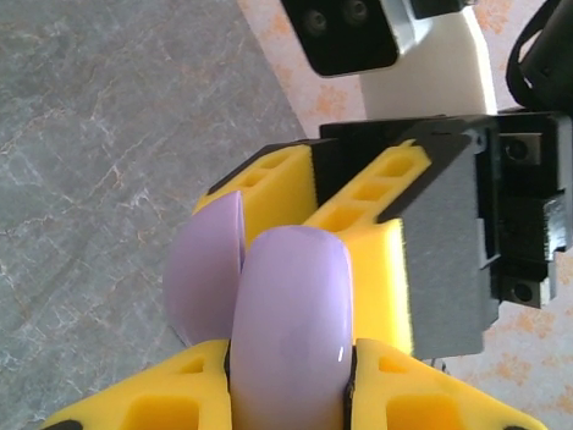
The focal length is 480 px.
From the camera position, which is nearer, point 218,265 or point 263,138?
point 218,265

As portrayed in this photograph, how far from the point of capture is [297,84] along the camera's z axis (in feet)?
2.446

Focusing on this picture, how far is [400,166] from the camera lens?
0.132 m

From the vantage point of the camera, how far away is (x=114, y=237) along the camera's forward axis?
0.361 metres

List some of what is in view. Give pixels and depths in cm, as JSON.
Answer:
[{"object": "lilac case", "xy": [290, 349], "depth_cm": 7.3}]

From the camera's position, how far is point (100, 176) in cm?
37.0

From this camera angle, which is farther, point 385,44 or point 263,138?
point 263,138

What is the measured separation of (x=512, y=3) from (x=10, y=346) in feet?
2.118

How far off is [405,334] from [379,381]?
0.040 m

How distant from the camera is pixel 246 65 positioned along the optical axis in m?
0.626

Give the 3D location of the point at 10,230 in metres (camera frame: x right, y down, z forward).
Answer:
(-0.173, 0.009, 0.299)

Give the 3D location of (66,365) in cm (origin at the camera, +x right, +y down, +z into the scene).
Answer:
(-13.6, 9.3, 29.9)

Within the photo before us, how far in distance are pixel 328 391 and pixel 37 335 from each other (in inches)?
10.69

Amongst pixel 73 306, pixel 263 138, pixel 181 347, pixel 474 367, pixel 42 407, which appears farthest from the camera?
pixel 474 367

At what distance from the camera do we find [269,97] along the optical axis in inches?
25.56

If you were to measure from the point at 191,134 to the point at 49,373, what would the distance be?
26.3 centimetres

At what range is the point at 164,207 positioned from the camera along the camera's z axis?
0.414 metres

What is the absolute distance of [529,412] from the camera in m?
0.759
